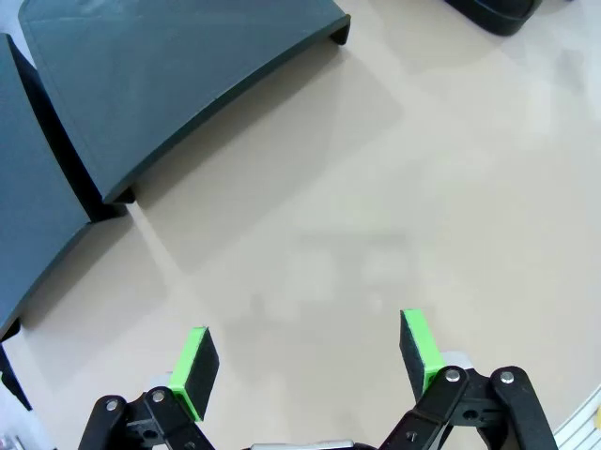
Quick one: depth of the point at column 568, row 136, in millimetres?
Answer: 224 millimetres.
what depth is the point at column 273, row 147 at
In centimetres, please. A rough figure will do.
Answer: 26 centimetres.
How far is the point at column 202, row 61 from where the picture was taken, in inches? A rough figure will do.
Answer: 8 inches.
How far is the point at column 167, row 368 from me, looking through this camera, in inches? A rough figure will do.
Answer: 10 inches.
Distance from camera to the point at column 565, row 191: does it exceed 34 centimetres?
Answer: No.
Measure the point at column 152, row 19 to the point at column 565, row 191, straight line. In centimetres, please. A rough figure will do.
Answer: 35 centimetres.
